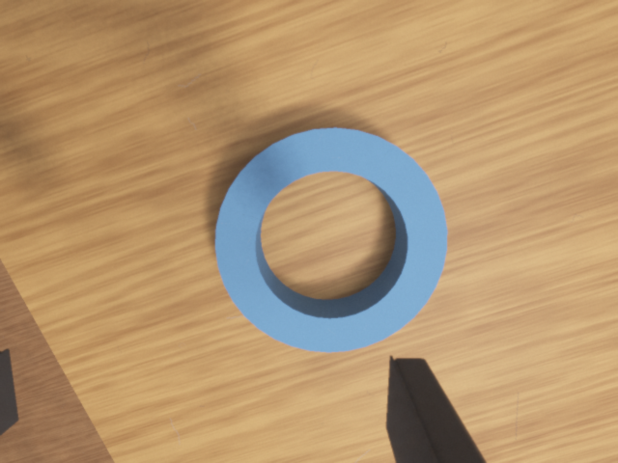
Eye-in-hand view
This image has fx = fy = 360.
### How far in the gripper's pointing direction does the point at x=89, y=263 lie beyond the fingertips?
11 cm

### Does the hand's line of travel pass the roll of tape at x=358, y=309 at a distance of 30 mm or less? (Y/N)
N

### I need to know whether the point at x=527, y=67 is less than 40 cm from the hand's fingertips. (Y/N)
Y

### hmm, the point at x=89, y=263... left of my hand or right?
Left

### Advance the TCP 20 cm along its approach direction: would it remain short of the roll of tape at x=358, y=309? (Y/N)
N

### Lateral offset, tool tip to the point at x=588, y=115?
18 cm to the right

